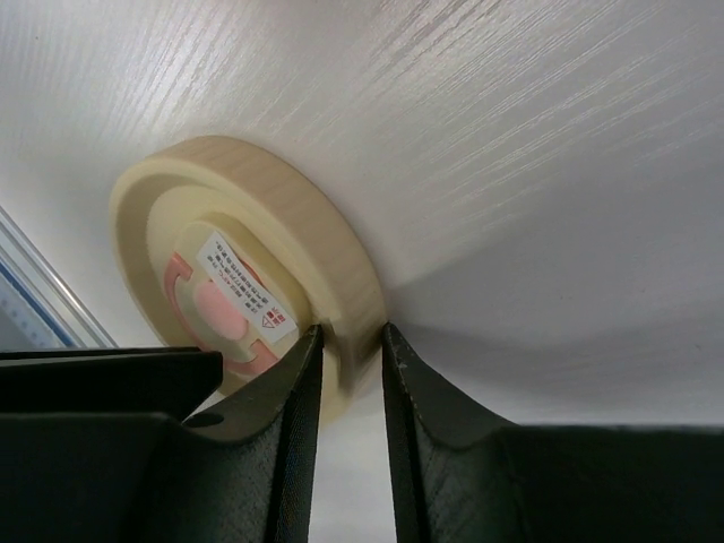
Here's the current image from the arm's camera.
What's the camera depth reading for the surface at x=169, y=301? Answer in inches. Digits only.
7.4
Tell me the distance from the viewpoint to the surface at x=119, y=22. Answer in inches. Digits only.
5.4
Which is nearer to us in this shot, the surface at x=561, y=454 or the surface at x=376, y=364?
surface at x=561, y=454
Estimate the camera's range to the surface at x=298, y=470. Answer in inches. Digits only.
3.2
